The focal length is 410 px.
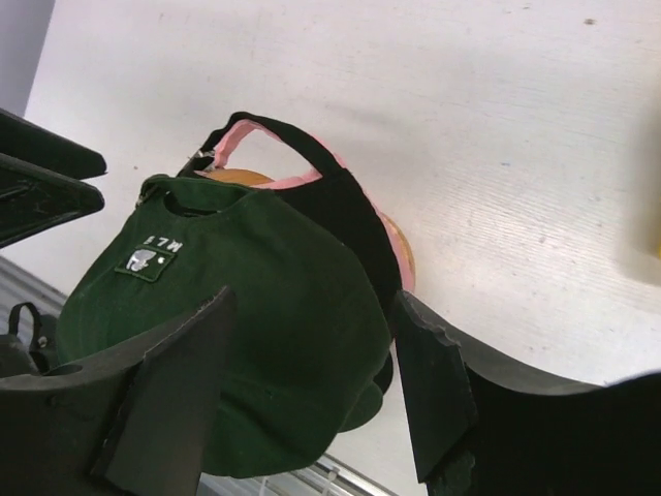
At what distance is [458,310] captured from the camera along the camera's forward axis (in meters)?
0.39

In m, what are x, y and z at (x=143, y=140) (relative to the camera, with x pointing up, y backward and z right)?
(0.152, -0.533, -0.249)

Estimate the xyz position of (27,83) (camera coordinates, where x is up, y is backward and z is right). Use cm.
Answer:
(26.9, -62.8, -47.7)

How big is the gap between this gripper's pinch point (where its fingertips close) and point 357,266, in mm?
61

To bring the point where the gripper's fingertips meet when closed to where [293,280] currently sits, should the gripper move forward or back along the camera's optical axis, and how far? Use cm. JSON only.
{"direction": "forward", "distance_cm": 3.4}

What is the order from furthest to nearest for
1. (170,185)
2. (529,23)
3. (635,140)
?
(529,23)
(635,140)
(170,185)

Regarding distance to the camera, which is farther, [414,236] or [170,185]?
[414,236]

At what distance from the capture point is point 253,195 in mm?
188

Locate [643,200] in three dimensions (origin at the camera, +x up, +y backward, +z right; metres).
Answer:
(0.045, -0.336, 0.263)

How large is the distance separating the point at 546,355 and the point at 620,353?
5.6cm

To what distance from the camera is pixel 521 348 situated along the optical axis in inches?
14.45

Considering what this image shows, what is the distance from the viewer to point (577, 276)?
352 millimetres

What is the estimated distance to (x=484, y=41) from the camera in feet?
1.26

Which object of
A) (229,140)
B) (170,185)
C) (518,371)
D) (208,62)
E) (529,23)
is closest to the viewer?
(518,371)

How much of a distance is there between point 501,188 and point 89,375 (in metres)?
0.38

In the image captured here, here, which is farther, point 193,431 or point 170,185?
point 170,185

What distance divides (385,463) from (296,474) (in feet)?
0.34

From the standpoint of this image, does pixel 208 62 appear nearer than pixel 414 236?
No

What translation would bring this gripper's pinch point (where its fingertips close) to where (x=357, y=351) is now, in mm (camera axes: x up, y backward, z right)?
(-31, -49, 20)

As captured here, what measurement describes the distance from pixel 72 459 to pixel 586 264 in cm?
39.2

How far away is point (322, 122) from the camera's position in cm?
44.2

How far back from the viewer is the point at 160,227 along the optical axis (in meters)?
0.20

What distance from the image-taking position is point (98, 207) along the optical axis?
9.16 inches

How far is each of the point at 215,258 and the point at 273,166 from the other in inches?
11.68

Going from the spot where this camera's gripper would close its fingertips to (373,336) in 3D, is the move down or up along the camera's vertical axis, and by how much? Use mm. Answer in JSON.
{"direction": "down", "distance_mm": 25}

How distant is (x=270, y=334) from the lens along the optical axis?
18.3 centimetres

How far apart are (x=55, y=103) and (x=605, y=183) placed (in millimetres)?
716
